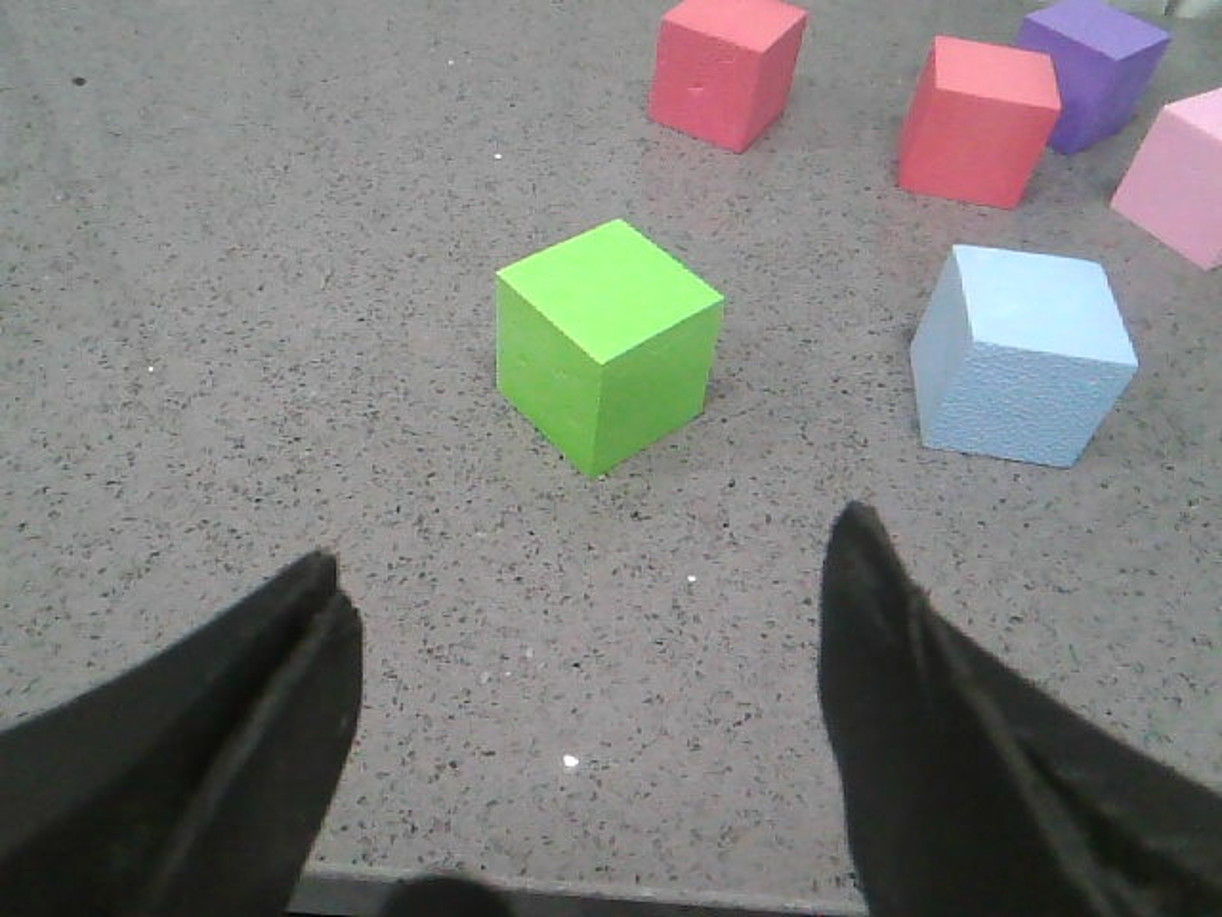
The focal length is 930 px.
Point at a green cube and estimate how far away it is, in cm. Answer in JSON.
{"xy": [608, 342], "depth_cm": 31.6}
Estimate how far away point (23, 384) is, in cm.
36.5
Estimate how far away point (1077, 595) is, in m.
0.34
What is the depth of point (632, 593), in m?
0.32
